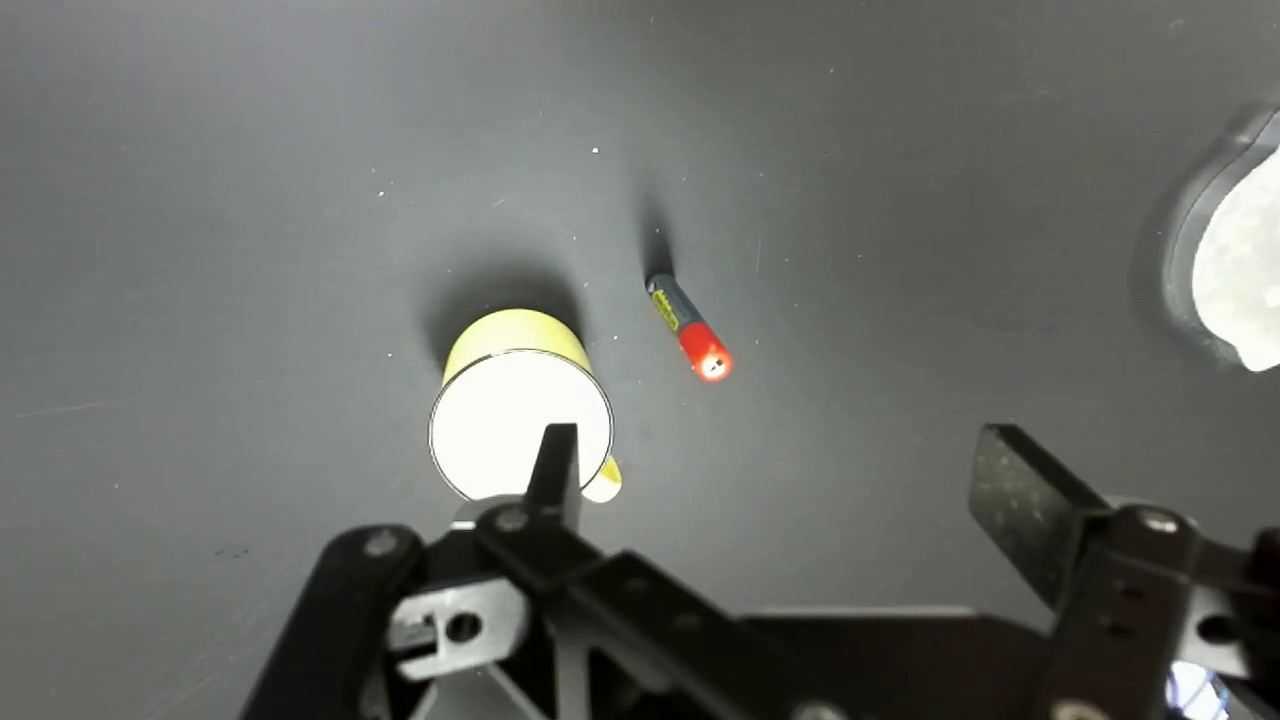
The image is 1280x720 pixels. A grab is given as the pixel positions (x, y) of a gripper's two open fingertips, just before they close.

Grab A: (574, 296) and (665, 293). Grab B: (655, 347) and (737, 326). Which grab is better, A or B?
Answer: B

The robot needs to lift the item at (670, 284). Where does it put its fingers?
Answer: [[665, 361], [728, 316]]

